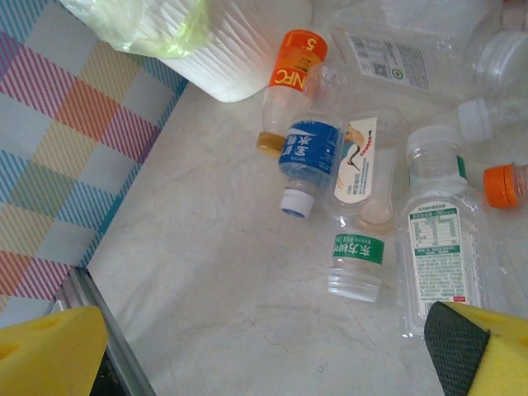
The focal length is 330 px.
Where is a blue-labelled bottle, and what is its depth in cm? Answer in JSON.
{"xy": [307, 160], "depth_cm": 30.7}
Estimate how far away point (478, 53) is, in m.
0.238
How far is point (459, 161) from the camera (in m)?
0.241
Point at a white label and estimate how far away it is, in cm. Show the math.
Location: (356, 165)
Edges: (341, 158), (373, 161)
Size in pixels = sqrt((373 - 341)^2 + (161 - 158)^2) = 32 px
Physical size ≈ 2.8 cm
Distance from the camera = focal length * physical size / size in pixels = 330 * 2.8 / 32 = 28.9 cm
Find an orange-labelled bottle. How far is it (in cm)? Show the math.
Location: (506, 181)
Edges: (505, 165), (505, 208)
Size in pixels = 208 - 165 = 43 px
Physical size ≈ 3.0 cm
Distance from the camera = focal length * physical size / size in pixels = 330 * 3.0 / 43 = 23.0 cm
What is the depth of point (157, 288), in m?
0.474
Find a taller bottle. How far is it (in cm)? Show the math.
Location: (303, 49)
Edges: (267, 155), (310, 32)
Size in pixels = sqrt((310 - 267)^2 + (155 - 32)^2) = 130 px
Physical size ≈ 15.4 cm
Distance from the camera = focal length * physical size / size in pixels = 330 * 15.4 / 130 = 39.1 cm
